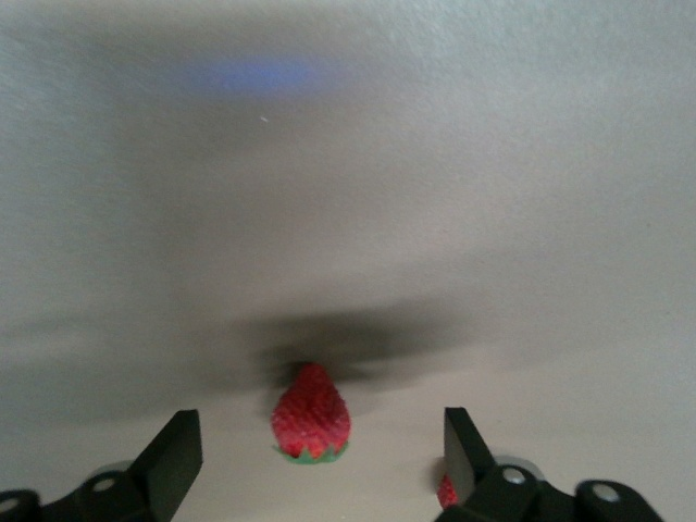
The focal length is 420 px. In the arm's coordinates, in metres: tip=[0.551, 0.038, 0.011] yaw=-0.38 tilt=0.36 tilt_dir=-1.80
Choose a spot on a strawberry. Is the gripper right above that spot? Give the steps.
Strawberry: pixel (311, 415)
Going straight down, the gripper lands at: (323, 415)
Error right in the picture ≈ -0.004 m
Error up in the picture ≈ 0.003 m
Picture right, in the arm's axes = (cos(yaw), sin(yaw)) = (cos(-0.38), sin(-0.38)) = (0.929, -0.371)
Picture up, in the arm's axes = (-sin(yaw), cos(yaw)) = (0.371, 0.929)
Move = error right × picture right + error up × picture up = -0.004 × (0.929, -0.371) + 0.003 × (0.371, 0.929) = (-0.003, 0.004) m
Target = tip + move = (0.551, 0.038) + (-0.003, 0.004) = (0.548, 0.042) m
Length of the move = √((-0.003)² + 0.004²) = 0.005 m
Lined up (within 0.02 m)? 0.005 < 0.02, so yes
